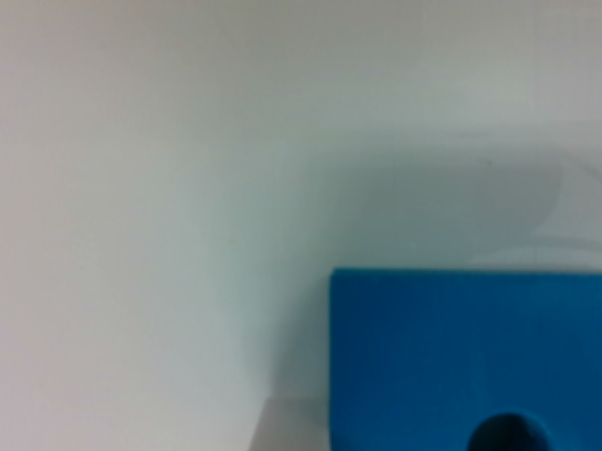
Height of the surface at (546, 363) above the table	0.028 meters
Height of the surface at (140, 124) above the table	0.000 meters
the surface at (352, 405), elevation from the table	0.027 meters
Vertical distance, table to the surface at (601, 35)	0.000 meters
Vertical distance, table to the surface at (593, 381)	0.028 meters
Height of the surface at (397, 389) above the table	0.028 meters
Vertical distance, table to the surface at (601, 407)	0.028 meters
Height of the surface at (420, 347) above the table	0.028 meters
